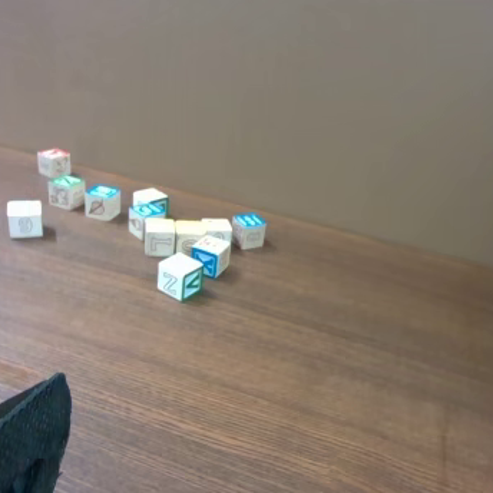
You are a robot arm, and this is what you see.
the pale bird-marked cube @ (179, 275) L/R of the fingertips - Left
lens-to-pale bird-marked cube @ (179, 275) distance - 42 cm
